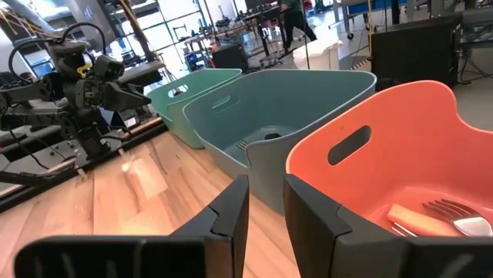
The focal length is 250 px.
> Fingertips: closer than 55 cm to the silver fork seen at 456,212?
yes
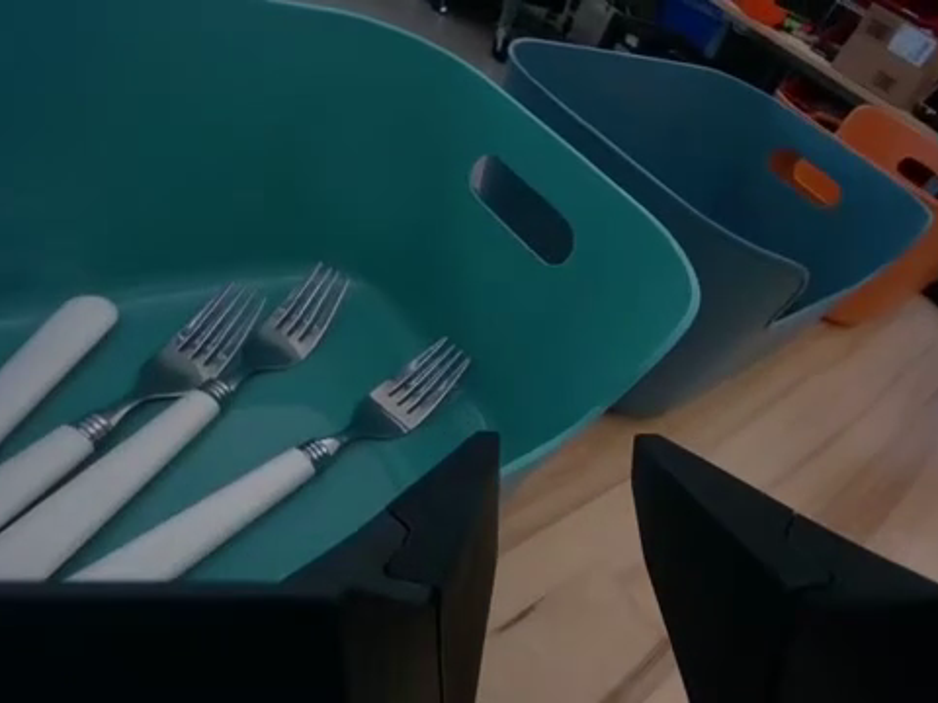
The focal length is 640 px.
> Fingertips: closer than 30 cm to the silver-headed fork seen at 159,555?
yes
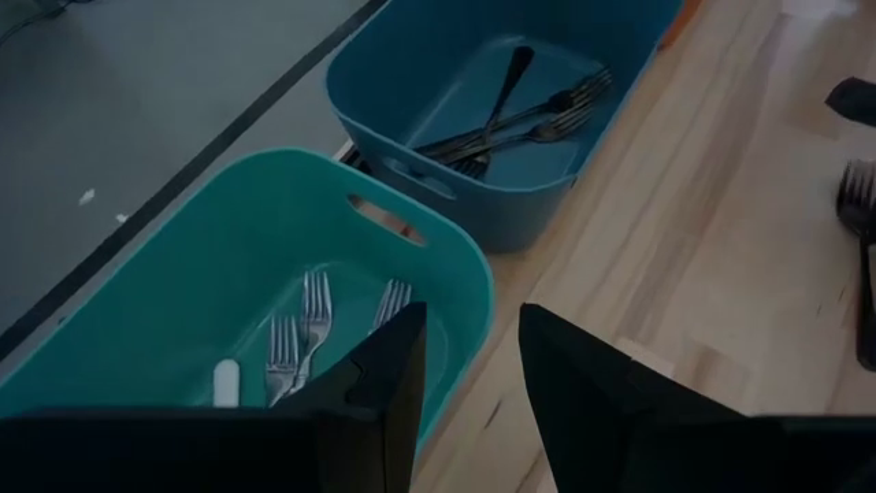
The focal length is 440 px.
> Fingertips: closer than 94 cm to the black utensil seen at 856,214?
yes
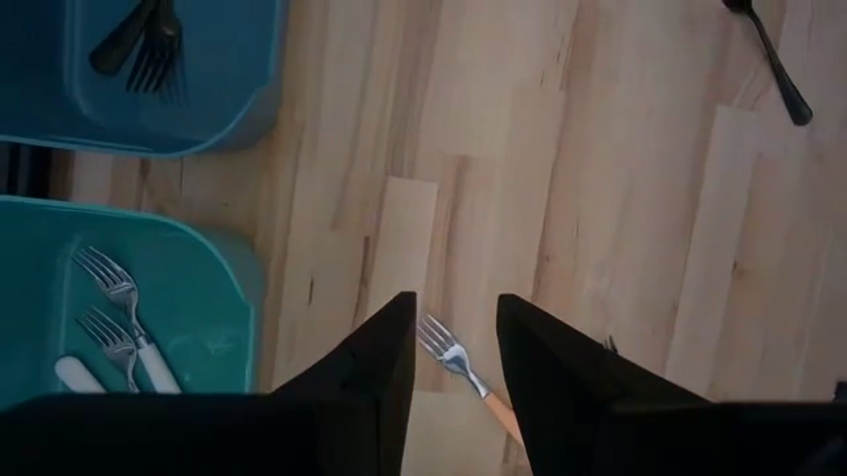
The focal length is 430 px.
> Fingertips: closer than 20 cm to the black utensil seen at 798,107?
no
